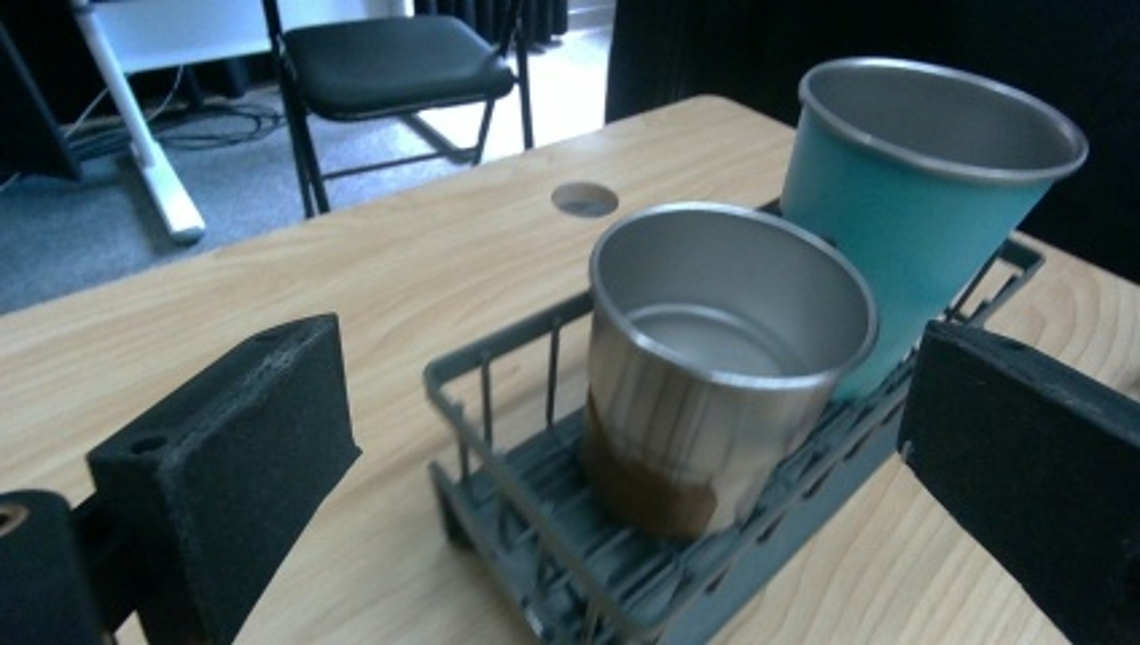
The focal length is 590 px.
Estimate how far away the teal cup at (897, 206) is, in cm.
19.2
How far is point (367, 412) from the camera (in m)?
0.279
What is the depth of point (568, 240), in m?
0.394
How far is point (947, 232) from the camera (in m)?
0.172
